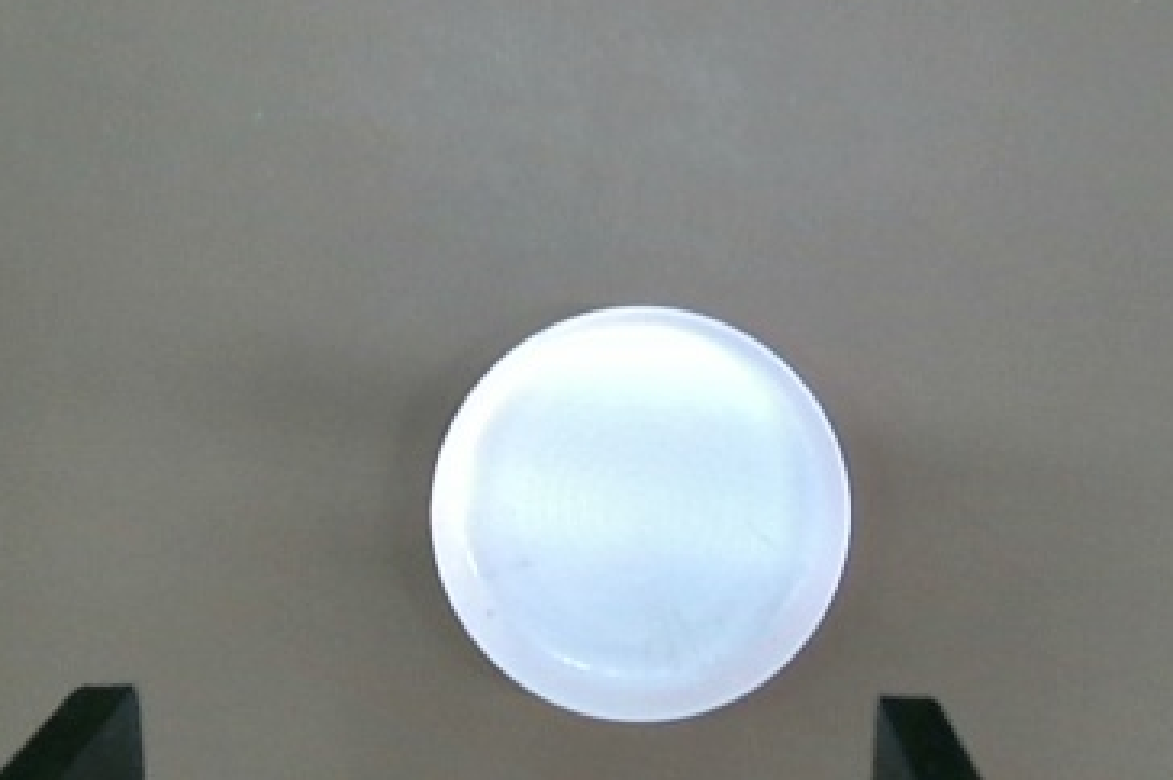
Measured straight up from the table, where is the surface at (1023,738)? It's 0 mm up.
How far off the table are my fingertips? The drop is 402 mm.
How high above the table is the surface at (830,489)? Its height is 18 mm.
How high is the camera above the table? It's 564 mm up.
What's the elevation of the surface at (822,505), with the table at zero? It's 16 mm up.
